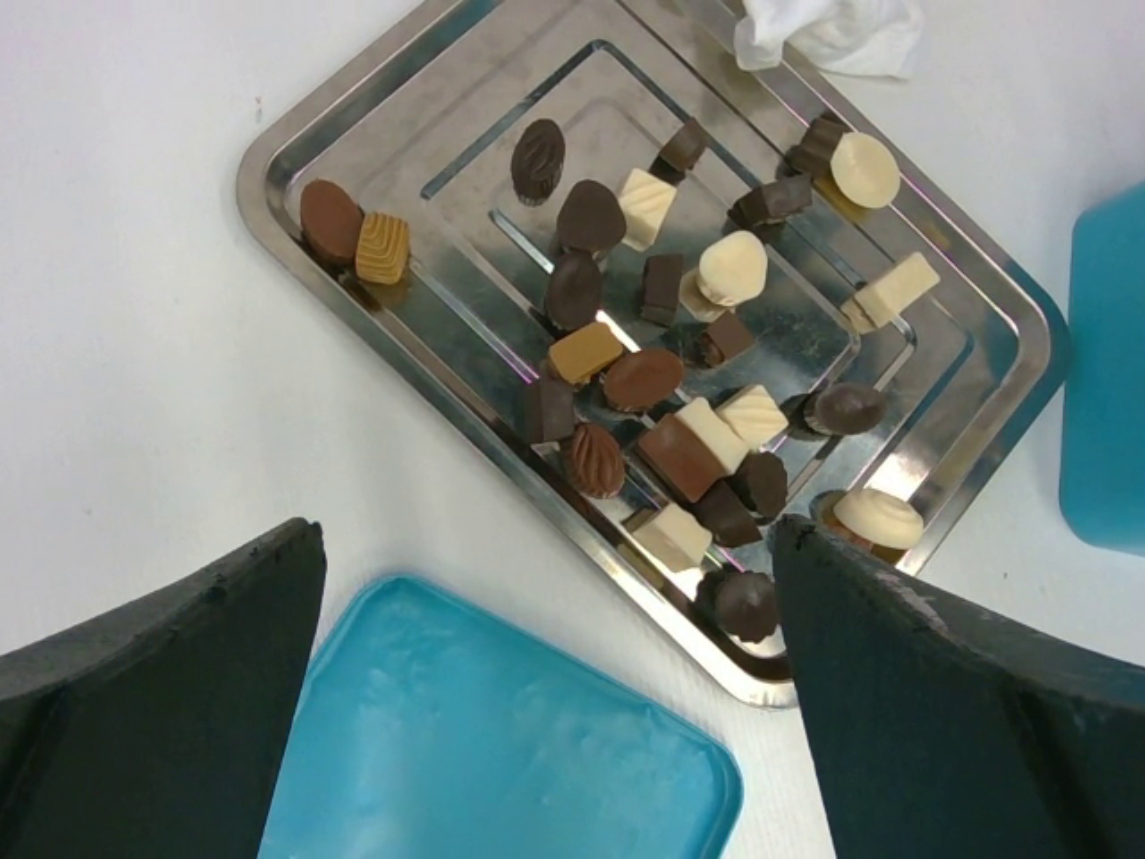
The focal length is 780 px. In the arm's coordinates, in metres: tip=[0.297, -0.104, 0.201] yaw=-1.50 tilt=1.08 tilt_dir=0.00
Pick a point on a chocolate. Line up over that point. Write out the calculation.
Chocolate: pixel (643, 376)
Going straight down, the gripper lands at: (493, 561)
Error right in the image ≈ 0.064 m
Error up in the image ≈ 0.079 m
Image right, in the arm's axes = (cos(yaw), sin(yaw)) = (cos(-1.50), sin(-1.50)) = (0.071, -0.997)
Image up, in the arm's axes = (-sin(yaw), cos(yaw)) = (0.997, 0.071)
Move = error right * image right + error up * image up = 0.064 * (0.071, -0.997) + 0.079 * (0.997, 0.071) = (0.083, -0.058) m
Target = tip + move = (0.297, -0.104) + (0.083, -0.058) = (0.380, -0.162) m
Length of the move = sqrt(0.083^2 + (-0.058)^2) = 0.101 m
Already lined up (within 0.02 m)? 0.101 >= 0.02, so no
